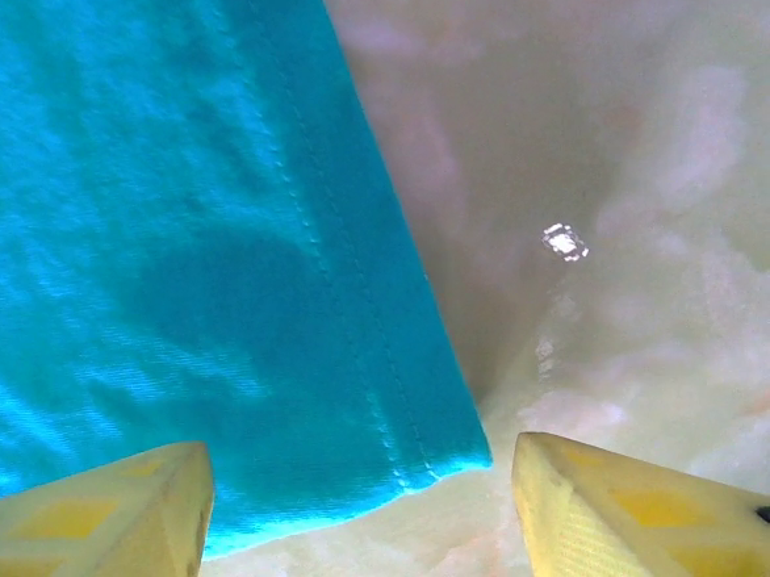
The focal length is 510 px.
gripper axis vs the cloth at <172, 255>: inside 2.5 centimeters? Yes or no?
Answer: No.
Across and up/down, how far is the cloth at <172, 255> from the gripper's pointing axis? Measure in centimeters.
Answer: 3.6 centimeters left; 3.2 centimeters up.
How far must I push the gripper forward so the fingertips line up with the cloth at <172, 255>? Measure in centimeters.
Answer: 2.0 centimeters.
